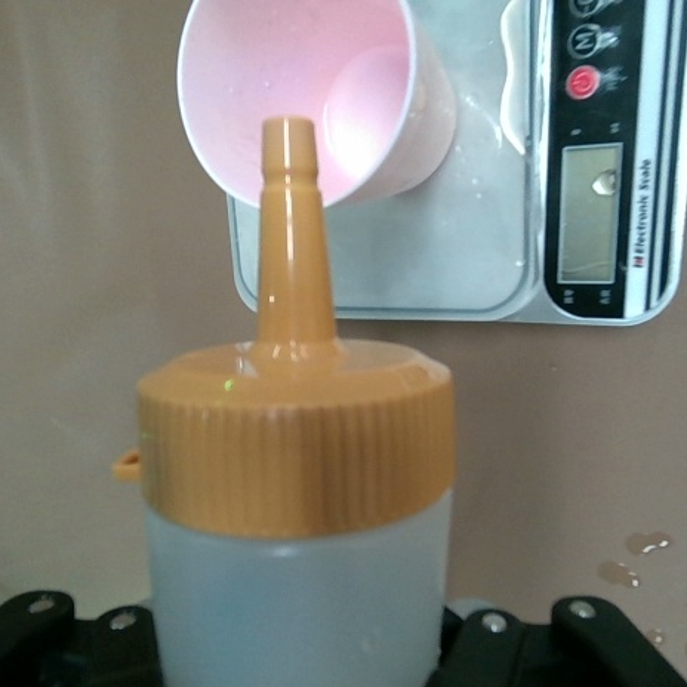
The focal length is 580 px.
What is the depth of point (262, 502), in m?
0.076
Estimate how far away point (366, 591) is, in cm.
8.3
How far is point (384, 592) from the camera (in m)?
0.086
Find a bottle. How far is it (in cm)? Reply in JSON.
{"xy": [296, 473], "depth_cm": 7.5}
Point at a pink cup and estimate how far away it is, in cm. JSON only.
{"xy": [353, 65], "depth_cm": 23.2}
